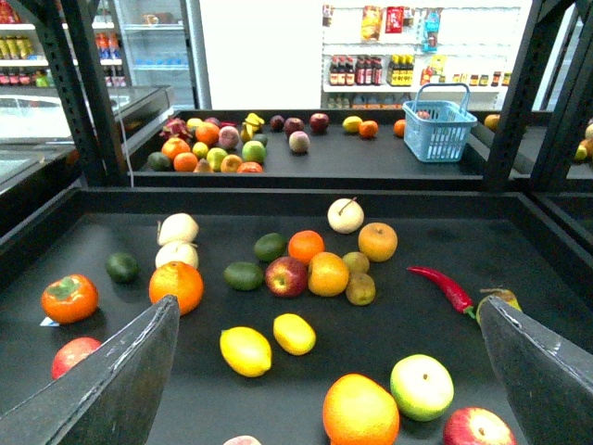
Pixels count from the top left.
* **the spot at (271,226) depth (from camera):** 36.6 inches
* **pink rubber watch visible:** NO
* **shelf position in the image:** (435,232)
